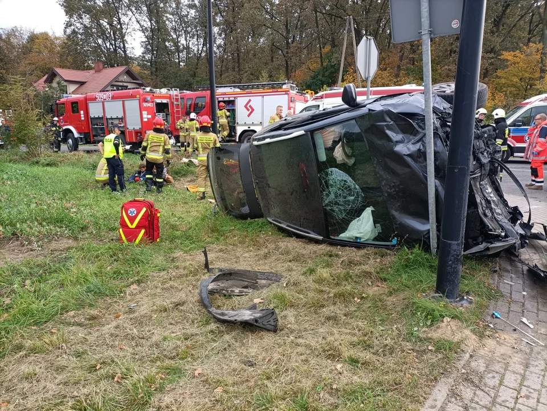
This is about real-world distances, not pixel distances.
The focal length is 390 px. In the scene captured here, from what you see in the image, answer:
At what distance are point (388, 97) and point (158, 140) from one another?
5859mm

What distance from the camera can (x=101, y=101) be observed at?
58.6 feet

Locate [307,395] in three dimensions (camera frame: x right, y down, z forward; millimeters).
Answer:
(200, 1104, 2238)

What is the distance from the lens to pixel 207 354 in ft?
8.86

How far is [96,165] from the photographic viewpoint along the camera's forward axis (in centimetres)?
1209

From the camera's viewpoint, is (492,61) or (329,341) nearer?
(329,341)

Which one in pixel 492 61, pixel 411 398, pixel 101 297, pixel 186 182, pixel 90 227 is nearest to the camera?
pixel 411 398

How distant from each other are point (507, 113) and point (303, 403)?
14.0 m

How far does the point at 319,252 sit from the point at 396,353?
1842 mm

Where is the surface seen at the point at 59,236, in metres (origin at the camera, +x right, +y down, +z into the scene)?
(-2.93, 0.43, 5.28)

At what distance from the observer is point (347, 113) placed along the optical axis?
398 cm

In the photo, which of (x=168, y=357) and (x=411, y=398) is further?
(x=168, y=357)

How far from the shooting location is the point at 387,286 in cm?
344

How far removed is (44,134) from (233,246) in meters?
12.0

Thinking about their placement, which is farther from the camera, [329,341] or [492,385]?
[329,341]

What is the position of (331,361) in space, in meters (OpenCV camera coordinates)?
(0.38, 1.02, 2.53)

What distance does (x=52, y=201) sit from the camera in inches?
269

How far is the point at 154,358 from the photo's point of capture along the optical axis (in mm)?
2670

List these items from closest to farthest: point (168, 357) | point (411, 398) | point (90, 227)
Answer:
1. point (411, 398)
2. point (168, 357)
3. point (90, 227)

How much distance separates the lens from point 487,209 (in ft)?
12.0

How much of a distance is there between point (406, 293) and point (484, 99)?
2481mm

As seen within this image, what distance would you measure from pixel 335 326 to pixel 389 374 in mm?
623

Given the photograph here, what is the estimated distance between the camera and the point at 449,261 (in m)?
2.98
